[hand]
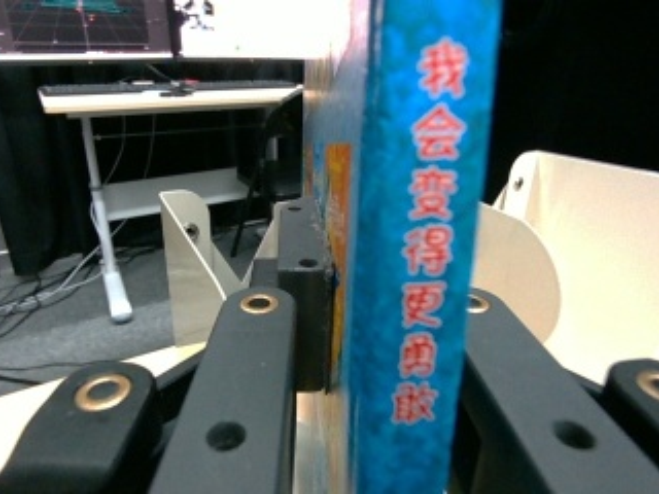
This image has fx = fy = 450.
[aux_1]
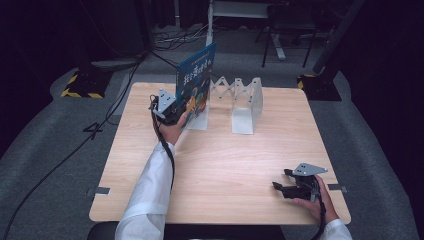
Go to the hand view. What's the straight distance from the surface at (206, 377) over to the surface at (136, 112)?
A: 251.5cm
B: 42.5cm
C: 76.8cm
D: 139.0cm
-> D
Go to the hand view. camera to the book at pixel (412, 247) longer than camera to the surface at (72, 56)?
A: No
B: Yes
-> A
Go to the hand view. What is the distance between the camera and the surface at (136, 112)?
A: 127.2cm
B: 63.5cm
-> A
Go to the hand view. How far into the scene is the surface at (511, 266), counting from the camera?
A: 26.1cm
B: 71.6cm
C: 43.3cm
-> A
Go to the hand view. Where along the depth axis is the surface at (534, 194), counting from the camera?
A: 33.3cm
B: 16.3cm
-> A
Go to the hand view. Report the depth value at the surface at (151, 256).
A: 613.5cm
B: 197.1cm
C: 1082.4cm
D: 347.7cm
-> B
